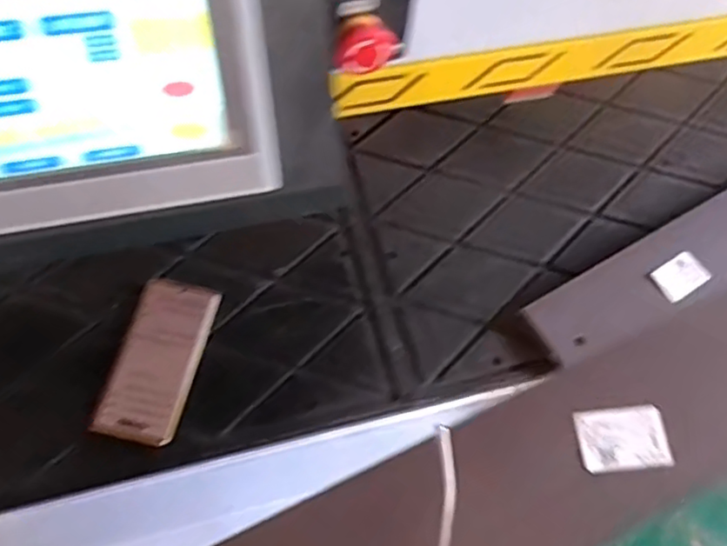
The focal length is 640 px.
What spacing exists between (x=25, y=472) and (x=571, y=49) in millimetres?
611

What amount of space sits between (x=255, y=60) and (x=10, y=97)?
118 millimetres

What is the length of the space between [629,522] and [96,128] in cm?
41.6

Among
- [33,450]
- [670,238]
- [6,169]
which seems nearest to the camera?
[6,169]

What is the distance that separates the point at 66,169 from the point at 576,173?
24.38 inches

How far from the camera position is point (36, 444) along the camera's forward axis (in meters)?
0.599

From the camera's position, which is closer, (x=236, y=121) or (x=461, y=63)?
(x=236, y=121)

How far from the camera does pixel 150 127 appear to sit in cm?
33.4

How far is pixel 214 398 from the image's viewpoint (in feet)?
2.059

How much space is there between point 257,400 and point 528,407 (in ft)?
0.933

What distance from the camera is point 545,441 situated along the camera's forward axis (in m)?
0.458

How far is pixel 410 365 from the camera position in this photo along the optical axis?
66.2 centimetres

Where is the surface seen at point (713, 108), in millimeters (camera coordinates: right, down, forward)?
(468, -220, 850)

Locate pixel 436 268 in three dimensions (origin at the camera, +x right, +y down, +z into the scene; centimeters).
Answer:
(8.1, -0.5, 71.1)

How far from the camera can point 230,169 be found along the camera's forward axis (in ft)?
1.168

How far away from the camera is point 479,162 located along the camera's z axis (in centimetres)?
78.3

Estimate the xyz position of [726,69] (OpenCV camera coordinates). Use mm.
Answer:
(504, -283, 882)

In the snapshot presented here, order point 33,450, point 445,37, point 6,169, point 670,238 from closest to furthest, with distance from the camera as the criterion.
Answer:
point 6,169, point 445,37, point 33,450, point 670,238

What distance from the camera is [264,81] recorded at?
1.094 feet

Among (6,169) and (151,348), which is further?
(151,348)

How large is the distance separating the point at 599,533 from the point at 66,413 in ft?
1.595

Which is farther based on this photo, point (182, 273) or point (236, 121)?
point (182, 273)

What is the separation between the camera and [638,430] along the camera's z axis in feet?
1.501
